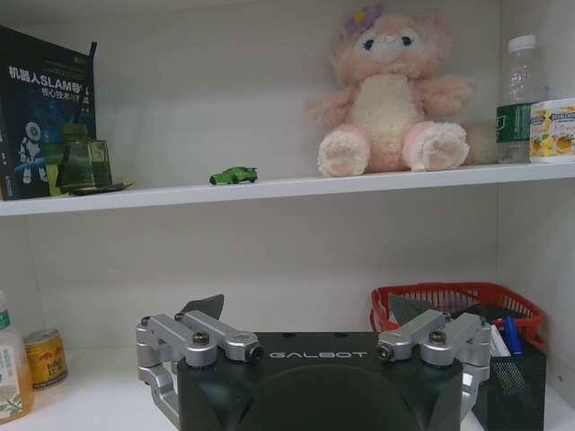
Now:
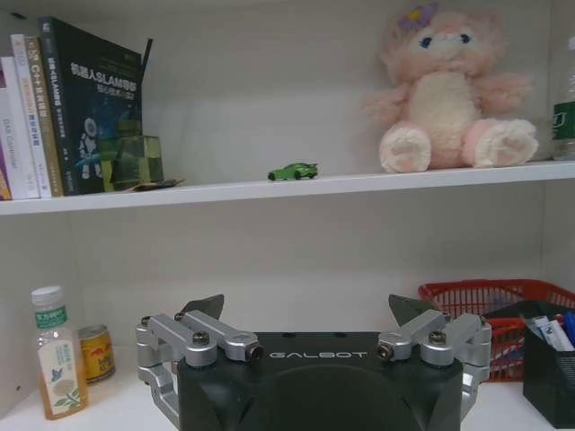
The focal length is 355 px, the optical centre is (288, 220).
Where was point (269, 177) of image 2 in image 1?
[211, 181]
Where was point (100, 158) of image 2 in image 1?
[44, 162]
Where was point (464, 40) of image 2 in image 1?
[406, 43]
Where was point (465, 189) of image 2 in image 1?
[419, 191]
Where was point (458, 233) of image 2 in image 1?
[413, 235]
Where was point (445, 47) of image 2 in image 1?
[386, 49]
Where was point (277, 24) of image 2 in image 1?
[227, 27]
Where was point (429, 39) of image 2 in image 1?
[372, 41]
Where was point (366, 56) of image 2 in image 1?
[317, 58]
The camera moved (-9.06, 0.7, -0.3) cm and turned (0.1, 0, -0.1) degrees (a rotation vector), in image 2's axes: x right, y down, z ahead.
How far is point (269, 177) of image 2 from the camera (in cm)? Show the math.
In image 1: (211, 181)
Lens distortion: small
Without the rotation = (211, 181) rotated by (-0.1, 0, 0.1) degrees = (211, 181)
Shift in x = 211 − 269 = -58 px
Pixels from centre = 211 − 288 = -77 px
Depth = (focal length × move right − pixels from centre × move ahead) / shift = (355 × (-9.06) − (-77) × (-0.3)) / (-58) = (-3216.3 − 23.1) / (-58) = -3239.4 / (-58) = 55.9 cm
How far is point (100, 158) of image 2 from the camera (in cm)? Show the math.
In image 1: (44, 162)
Lens distortion: small
Without the rotation = (44, 162) rotated by (-0.1, 0, 0.1) degrees = (44, 162)
Shift in x = 44 − 100 = -56 px
Pixels from centre = 44 − 288 = -244 px
Depth = (focal length × move right − pixels from centre × move ahead) / shift = (355 × (-9.06) − (-244) × (-0.3)) / (-56) = (-3216.3 − 73.2) / (-56) = -3289.5 / (-56) = 58.7 cm
